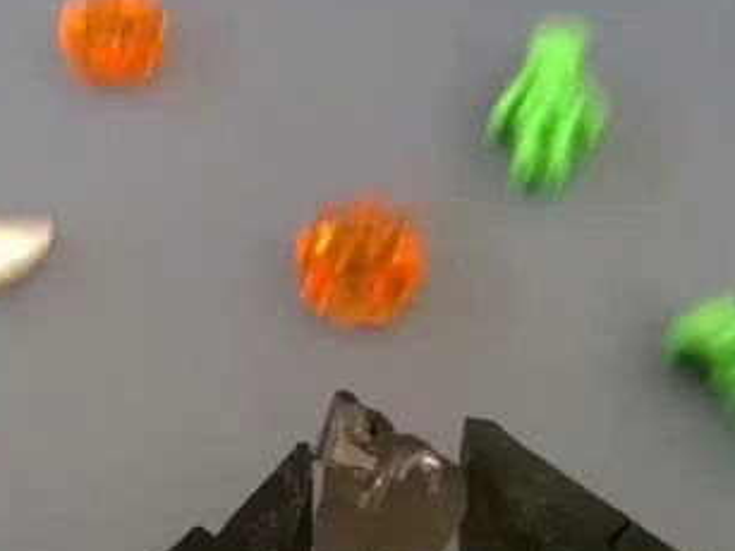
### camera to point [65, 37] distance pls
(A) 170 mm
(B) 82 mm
(A)

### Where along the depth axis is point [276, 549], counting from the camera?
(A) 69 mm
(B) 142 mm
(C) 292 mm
(A)

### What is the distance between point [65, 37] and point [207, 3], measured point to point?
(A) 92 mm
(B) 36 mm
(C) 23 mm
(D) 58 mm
(B)

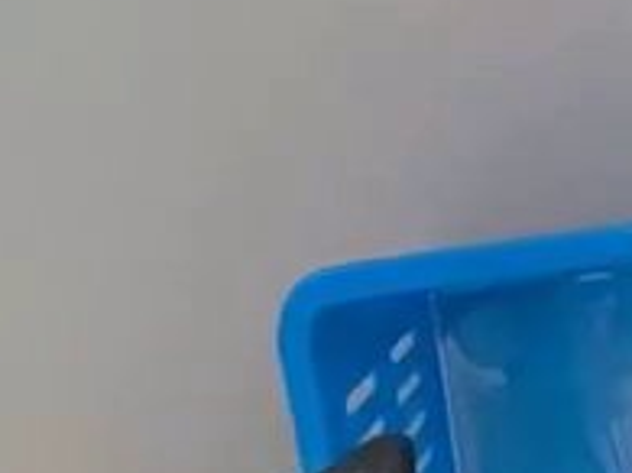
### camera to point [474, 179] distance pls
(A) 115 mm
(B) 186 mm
(B)

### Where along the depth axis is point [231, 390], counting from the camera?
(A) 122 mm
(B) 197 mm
(B)

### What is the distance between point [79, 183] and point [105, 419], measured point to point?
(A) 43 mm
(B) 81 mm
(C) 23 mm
(A)

